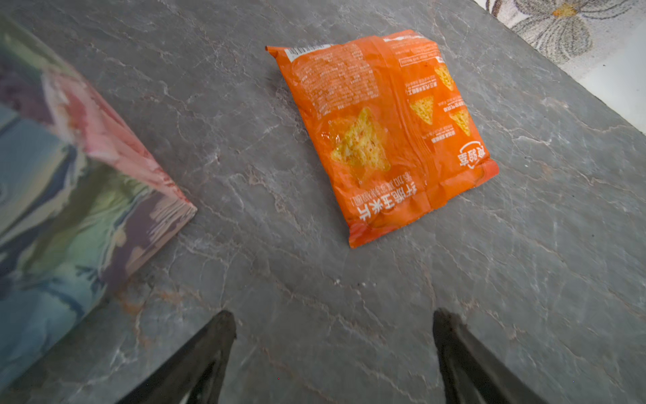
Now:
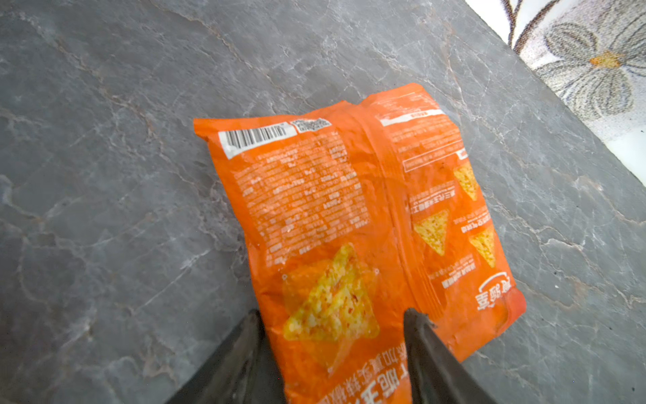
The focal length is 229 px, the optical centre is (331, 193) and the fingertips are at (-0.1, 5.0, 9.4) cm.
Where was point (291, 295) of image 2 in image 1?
[334, 134]
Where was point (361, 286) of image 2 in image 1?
[376, 137]
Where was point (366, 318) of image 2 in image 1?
[381, 158]
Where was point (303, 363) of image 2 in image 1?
[343, 175]
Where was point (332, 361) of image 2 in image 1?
[361, 177]
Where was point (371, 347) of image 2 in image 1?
[386, 176]
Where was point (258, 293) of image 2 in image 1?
[314, 135]
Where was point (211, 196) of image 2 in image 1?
[276, 96]
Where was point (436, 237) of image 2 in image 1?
[426, 113]
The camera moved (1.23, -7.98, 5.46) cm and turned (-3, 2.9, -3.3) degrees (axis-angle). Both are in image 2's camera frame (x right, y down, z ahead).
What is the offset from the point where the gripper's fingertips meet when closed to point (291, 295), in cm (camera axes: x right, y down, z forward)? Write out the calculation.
Match in image 1: (334, 134)
Lens distortion: small
With the camera's turn undone = (334, 134) rotated by (3, -2.9, 3.3) degrees = (326, 121)
Shift in y = 121 − 295 = -174 px
Pixels from centre = 121 − 193 = -72 px
Depth = (focal length × move down − pixels from centre × move ahead) ÷ shift = (229 × (-7.98) − (-72) × 5.46) ÷ (-174) = (-1827.42 − (-393.12)) ÷ (-174) = -1434.3 ÷ (-174) = 8.2 cm
Right of the camera ≈ -1.4 cm
Down from the camera ≈ 3.4 cm
From the fingertips = (right, down, depth) − fingertips = (-1.4, 3.4, 8.2) − (-0.1, 5.0, 9.4) = (-1.3, -1.6, -1.2) cm
Between the fingers? no
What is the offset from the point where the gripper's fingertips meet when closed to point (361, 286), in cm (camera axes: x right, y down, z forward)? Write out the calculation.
Match in image 1: (376, 137)
Lens distortion: small
With the camera's turn undone = (376, 137) rotated by (3, -2.9, 3.3) degrees = (368, 127)
Shift in y = 127 − 286 = -159 px
Pixels from centre = 127 − 193 = -66 px
Depth = (focal length × move down − pixels from centre × move ahead) ÷ shift = (229 × (-7.98) − (-66) × 5.46) ÷ (-159) = (-1827.42 − (-360.36)) ÷ (-159) = -1467.06 ÷ (-159) = 9.2 cm
Right of the camera ≈ 1.2 cm
Down from the camera ≈ 3.5 cm
From the fingertips = (right, down, depth) − fingertips = (1.2, 3.5, 9.2) − (-0.1, 5.0, 9.4) = (1.3, -1.5, -0.2) cm
Between the fingers? maybe
